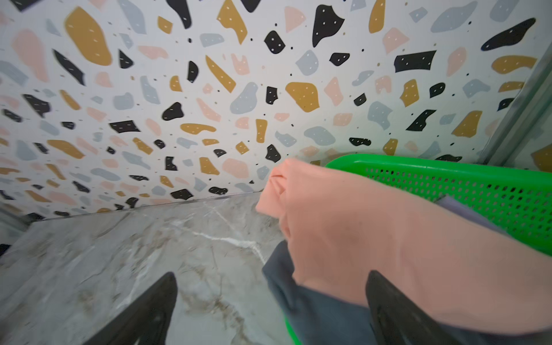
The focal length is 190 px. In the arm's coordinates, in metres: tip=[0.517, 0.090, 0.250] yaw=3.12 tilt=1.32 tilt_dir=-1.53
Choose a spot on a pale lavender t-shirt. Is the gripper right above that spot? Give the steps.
Pale lavender t-shirt: pixel (466, 209)
Where the gripper would land: (299, 334)
Offset right in the picture ≈ 0.233 m
Offset up in the picture ≈ 0.123 m
Picture right, in the arm's axes = (cos(yaw), sin(yaw)) = (cos(3.12), sin(3.12)) = (-1.000, 0.022)
Picture up, in the arm's axes = (-sin(yaw), cos(yaw)) = (-0.022, -1.000)
Move = offset right * picture right + offset up * picture up = 0.233 * (-1.000, 0.022) + 0.123 * (-0.022, -1.000) = (-0.236, -0.118) m
Target = tip + move = (0.517, 0.090) + (-0.236, -0.118) = (0.281, -0.028) m
Distance to move = sqrt((-0.236)^2 + (-0.118)^2) = 0.264 m
Lined up (within 0.02 m)? 0.264 >= 0.02, so no
